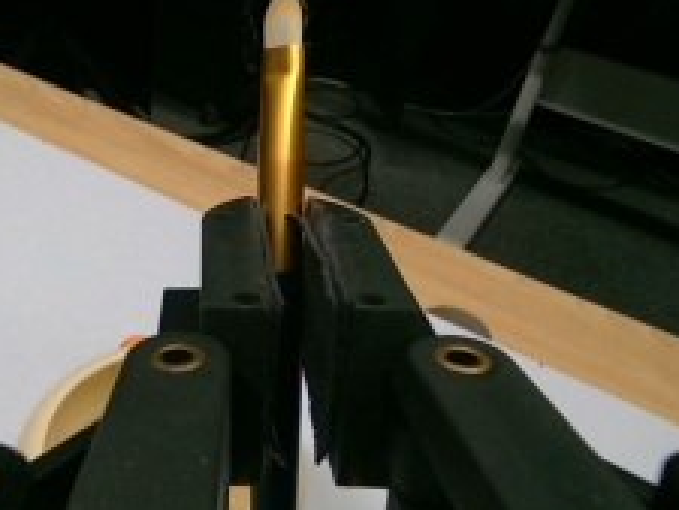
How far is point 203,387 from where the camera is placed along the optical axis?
0.219 ft

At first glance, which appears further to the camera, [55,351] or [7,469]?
[55,351]

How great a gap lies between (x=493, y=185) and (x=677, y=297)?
46.7 centimetres

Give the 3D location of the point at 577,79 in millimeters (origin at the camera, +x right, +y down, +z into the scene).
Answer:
(529, -399, 1587)

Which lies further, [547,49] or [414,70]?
[414,70]

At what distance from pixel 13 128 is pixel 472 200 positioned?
1.33 metres

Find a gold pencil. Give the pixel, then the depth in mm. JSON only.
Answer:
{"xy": [282, 125], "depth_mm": 106}

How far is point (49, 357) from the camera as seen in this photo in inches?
13.93

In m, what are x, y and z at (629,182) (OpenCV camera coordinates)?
(0.766, -0.199, 1.924)

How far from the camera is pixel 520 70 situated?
1.90 meters

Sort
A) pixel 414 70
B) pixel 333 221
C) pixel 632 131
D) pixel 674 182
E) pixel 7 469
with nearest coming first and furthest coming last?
pixel 7 469 < pixel 333 221 < pixel 632 131 < pixel 414 70 < pixel 674 182

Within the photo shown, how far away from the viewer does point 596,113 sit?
161.2cm

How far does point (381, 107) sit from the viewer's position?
1937 millimetres

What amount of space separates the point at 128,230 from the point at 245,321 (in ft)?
1.28

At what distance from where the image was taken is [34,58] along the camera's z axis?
1365 millimetres

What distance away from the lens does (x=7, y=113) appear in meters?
0.56

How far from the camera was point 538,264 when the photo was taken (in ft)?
5.25

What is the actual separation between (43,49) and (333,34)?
92.1 cm
